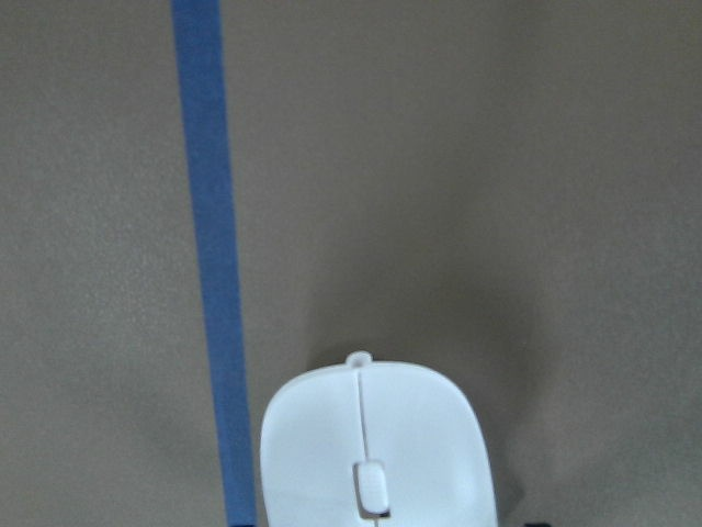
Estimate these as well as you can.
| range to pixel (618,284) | 4.7 inches |
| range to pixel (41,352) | 5.8 inches |
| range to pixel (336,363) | 5.5 inches |
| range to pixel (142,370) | 5.8 inches |
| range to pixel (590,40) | 3.9 inches |
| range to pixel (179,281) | 5.2 inches |
